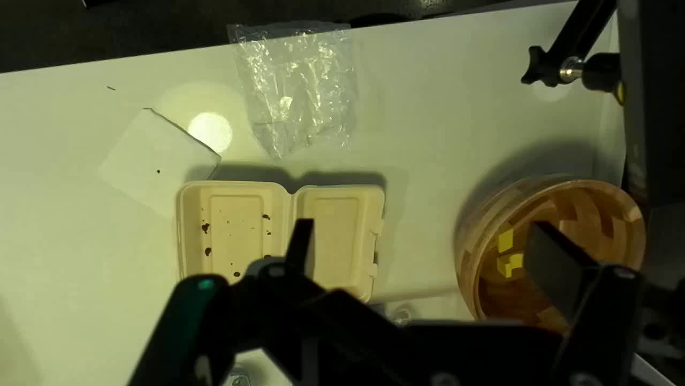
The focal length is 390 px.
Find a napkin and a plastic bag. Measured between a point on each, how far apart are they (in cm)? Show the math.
Napkin: pixel (155, 160), depth: about 55.9 cm
Plastic bag: pixel (304, 90), depth: about 56.5 cm
Difference in the image plane: about 23.4 cm
Depth difference = 56.5 - 55.9 = 0.6 cm
Total distance = sqrt(difference in the image plane^2 + depth difference^2) = sqrt(23.4^2 + 0.6^2) = 23.4 cm
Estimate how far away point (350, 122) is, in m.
0.598
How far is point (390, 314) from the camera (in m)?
0.709
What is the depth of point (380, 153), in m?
0.626
